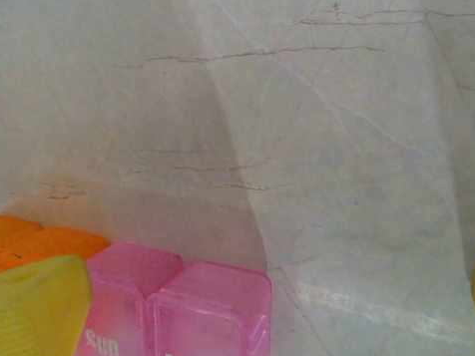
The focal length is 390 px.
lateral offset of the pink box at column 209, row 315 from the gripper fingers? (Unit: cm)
1.6 to the left
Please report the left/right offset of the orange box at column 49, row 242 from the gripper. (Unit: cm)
7.1 to the left
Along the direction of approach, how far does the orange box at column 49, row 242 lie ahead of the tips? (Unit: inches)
0.9
